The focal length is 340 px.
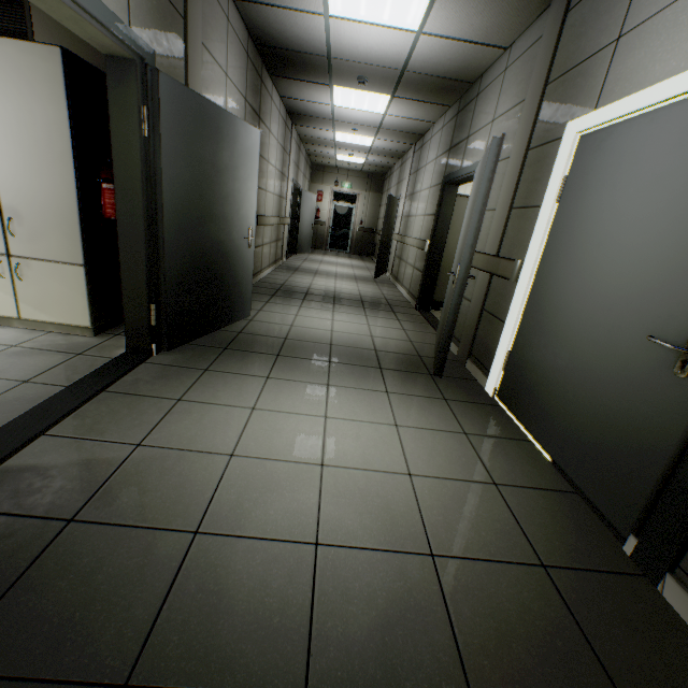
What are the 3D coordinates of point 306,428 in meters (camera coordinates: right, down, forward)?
(-0.24, 0.55, 2.23)

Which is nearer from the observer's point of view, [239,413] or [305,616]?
[305,616]

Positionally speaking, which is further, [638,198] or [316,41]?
[316,41]

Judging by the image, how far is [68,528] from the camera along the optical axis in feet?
4.47

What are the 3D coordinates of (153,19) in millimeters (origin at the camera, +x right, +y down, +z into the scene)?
(-1290, -2192, 2326)

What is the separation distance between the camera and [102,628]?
1070 mm

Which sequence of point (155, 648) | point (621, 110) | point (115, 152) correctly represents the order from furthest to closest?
point (115, 152) > point (621, 110) > point (155, 648)

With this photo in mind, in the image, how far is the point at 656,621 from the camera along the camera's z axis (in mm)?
1344

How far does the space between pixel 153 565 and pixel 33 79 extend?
3.25 meters

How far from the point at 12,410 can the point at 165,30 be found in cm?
276

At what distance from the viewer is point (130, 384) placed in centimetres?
243

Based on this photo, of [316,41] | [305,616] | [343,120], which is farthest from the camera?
[343,120]

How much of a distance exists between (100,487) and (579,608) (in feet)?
6.83

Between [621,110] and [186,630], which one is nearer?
[186,630]

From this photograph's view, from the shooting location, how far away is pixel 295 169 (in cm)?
959

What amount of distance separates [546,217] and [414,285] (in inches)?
158

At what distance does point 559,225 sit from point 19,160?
401 centimetres

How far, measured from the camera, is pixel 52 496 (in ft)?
4.89

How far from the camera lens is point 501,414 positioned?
9.21 feet

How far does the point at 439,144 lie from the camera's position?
615cm

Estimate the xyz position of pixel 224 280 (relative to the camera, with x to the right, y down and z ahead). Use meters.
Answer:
(-1.23, -0.66, 3.54)

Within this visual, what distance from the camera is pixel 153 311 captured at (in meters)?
2.78

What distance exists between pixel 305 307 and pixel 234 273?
1581mm
